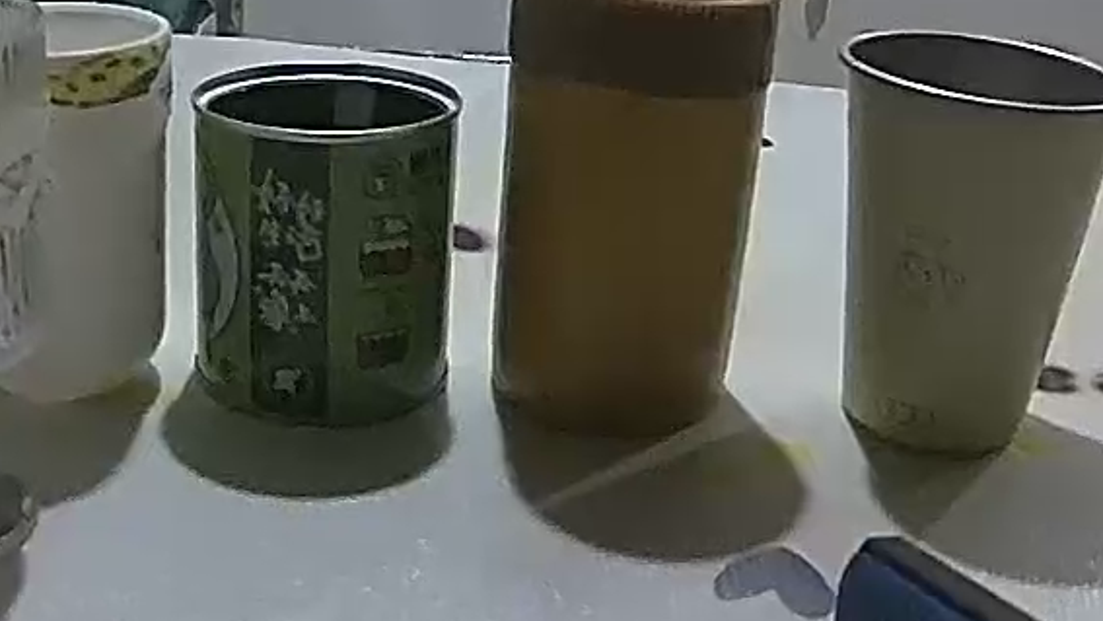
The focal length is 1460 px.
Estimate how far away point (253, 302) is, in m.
0.383
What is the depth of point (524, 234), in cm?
38.6
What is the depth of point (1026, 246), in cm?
34.9
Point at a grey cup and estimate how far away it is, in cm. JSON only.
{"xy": [981, 146], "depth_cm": 34.0}
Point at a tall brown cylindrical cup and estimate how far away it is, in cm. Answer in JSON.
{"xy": [635, 59], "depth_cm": 35.4}
